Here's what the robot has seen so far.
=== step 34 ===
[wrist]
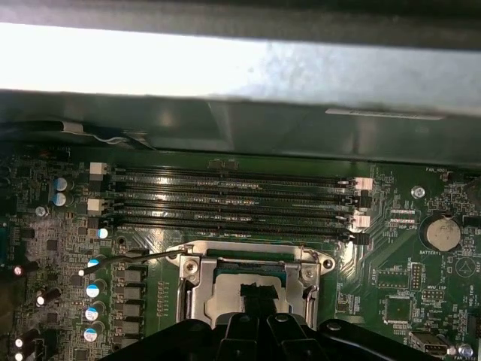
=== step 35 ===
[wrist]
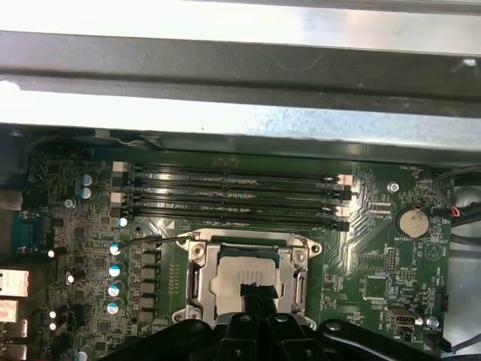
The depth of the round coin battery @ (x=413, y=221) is 20.6 cm.
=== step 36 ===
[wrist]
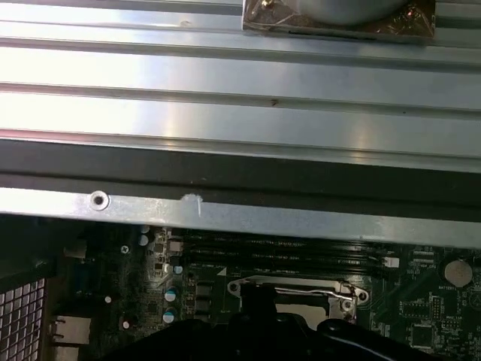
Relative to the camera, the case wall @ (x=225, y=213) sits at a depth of 7.4 cm.
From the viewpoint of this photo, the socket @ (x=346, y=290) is 21.7 cm away.
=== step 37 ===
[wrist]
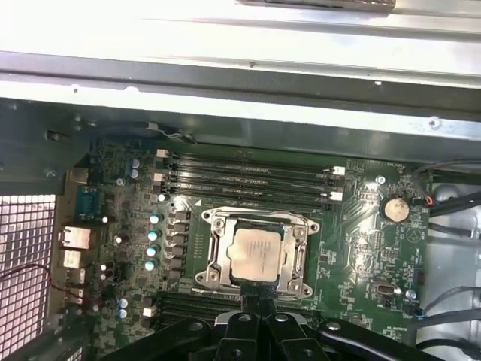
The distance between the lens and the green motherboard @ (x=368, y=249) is 25.8 cm.
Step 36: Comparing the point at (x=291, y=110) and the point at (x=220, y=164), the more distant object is the point at (x=291, y=110).
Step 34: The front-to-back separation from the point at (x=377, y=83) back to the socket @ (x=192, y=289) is 14.7 cm.
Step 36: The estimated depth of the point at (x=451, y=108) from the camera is 25.0 cm.
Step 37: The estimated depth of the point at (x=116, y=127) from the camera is 24.1 cm.
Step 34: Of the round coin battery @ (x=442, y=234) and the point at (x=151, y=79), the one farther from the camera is the round coin battery @ (x=442, y=234).
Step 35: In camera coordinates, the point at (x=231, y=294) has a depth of 20.7 cm.
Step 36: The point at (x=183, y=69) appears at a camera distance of 25.5 cm.
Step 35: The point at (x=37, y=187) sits 21.2 cm from the camera.
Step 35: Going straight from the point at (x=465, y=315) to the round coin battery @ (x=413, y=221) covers 9.3 cm.
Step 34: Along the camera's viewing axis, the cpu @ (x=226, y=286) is 17.8 cm out.
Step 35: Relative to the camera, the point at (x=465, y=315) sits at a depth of 22.6 cm.
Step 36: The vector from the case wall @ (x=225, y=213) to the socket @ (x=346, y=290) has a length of 18.0 cm.
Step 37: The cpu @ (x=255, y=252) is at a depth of 25.7 cm.
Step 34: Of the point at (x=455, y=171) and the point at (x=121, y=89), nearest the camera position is the point at (x=121, y=89).
